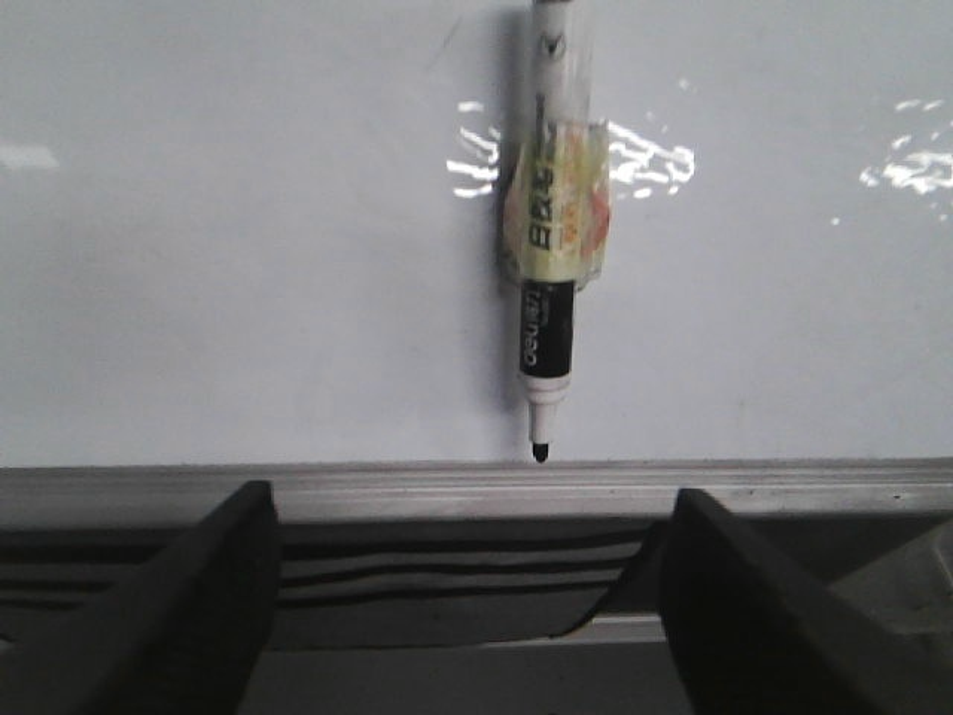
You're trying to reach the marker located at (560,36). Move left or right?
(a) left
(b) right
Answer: (b) right
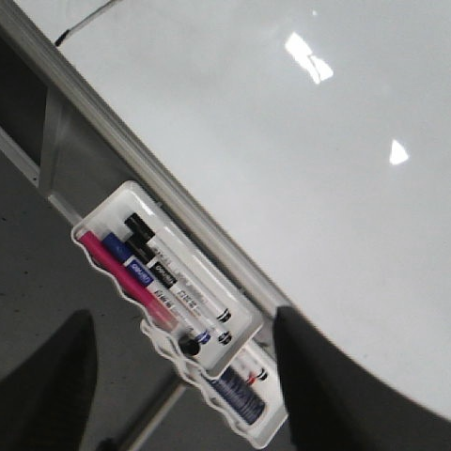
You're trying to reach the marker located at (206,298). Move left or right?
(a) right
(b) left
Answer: (a) right
